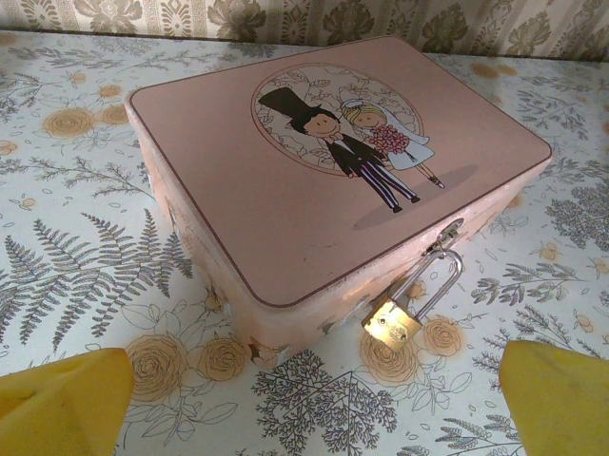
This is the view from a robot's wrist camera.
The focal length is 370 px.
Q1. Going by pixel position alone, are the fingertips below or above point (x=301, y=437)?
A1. above

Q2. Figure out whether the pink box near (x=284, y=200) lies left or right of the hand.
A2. left

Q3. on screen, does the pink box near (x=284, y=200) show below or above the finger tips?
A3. above

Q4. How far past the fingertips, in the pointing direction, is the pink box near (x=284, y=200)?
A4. 112 millimeters

